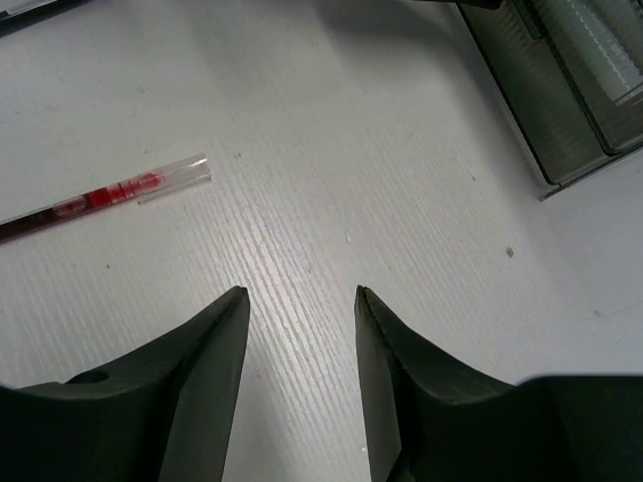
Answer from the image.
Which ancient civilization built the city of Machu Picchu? The Inca civilization built Machu Picchu in the 15th century.
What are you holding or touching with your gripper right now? Nothing; the jaws are open and empty.
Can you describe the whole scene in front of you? I see a pale, slightly speckled surface with my two dark gripper fingers at the bottom. A slim pen-like object with a clear end, red parts and a dark section comes in from the left, and part of another dark object shows at the top left. At the top right is part of a grey, see-through container or tray with dark edges.
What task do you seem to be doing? It isn't certain, but I may be about to pick up a slim pen-like object from a pale surface.
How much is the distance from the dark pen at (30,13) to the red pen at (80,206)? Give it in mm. 128 millimeters.
